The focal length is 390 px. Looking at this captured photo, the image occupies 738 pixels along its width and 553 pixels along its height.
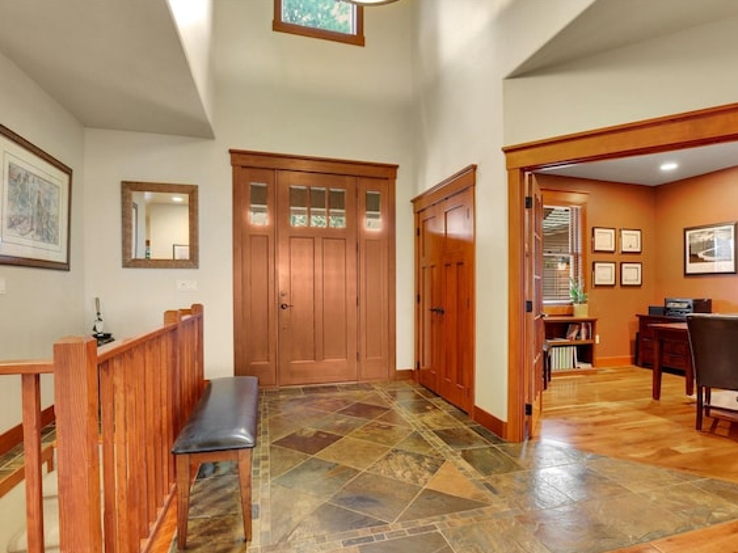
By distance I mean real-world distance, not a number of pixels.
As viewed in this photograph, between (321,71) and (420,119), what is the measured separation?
1.29 meters

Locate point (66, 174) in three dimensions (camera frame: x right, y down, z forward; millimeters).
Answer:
(-2761, -929, 3618)

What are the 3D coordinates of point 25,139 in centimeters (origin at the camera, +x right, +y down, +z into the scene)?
(-262, -105, 303)

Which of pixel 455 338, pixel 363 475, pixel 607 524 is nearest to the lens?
pixel 607 524

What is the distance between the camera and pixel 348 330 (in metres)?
4.68

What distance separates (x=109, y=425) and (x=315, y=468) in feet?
4.95

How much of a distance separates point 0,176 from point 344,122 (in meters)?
3.16

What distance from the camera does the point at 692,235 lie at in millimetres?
5368

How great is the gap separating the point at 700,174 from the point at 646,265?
4.59 feet

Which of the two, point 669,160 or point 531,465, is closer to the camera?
point 531,465

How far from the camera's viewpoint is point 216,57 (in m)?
4.27

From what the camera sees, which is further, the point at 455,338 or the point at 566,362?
the point at 566,362

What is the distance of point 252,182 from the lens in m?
4.40

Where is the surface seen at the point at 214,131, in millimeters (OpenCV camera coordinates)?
(-1644, -1545, 4185)

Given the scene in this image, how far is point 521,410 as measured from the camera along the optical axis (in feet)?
9.63

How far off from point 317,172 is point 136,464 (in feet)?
11.6

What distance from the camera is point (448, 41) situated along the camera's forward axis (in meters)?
3.88

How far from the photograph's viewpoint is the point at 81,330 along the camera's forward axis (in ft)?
12.9

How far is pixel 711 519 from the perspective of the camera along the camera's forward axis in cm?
198

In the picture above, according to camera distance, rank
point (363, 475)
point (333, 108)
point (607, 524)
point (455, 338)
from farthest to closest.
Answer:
point (333, 108), point (455, 338), point (363, 475), point (607, 524)

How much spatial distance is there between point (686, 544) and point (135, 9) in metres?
3.99

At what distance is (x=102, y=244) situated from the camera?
13.3 feet

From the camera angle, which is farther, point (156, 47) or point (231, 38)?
point (231, 38)
